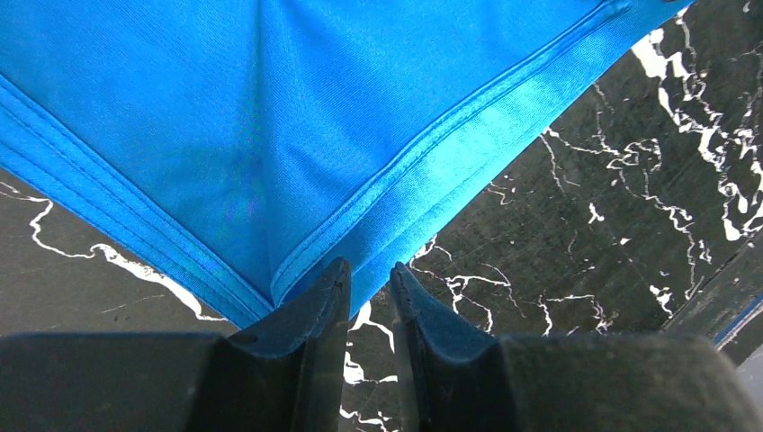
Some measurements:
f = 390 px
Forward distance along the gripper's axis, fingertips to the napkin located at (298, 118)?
about 4 cm
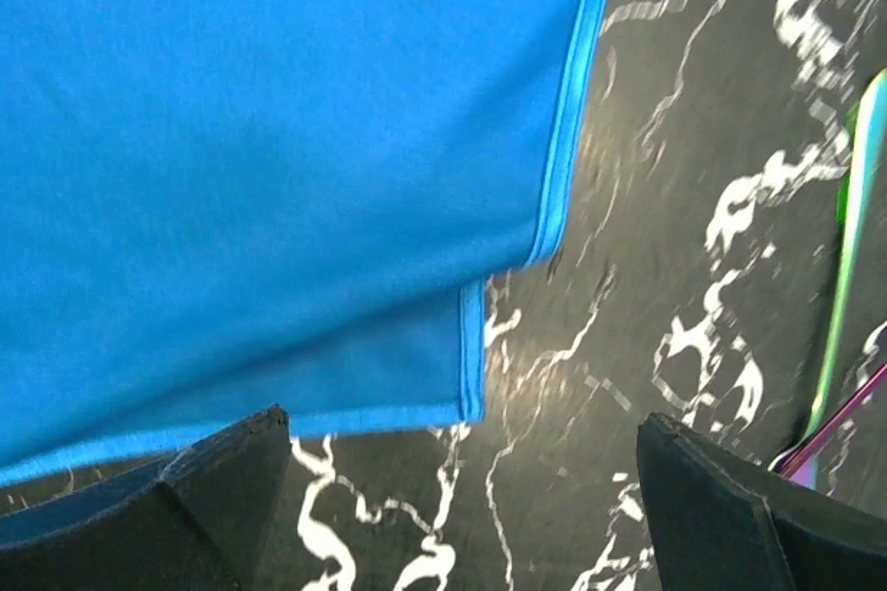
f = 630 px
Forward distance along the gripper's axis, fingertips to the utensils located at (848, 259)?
about 10 cm
